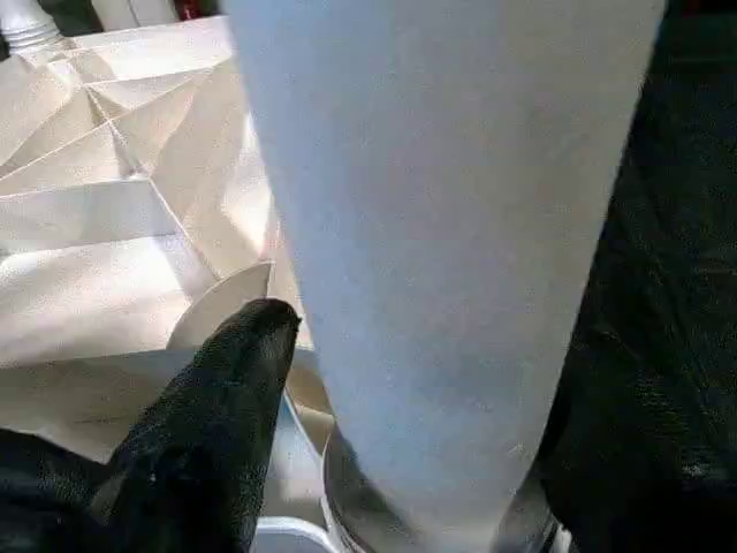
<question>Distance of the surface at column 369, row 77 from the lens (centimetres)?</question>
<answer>It's about 4.3cm away.</answer>
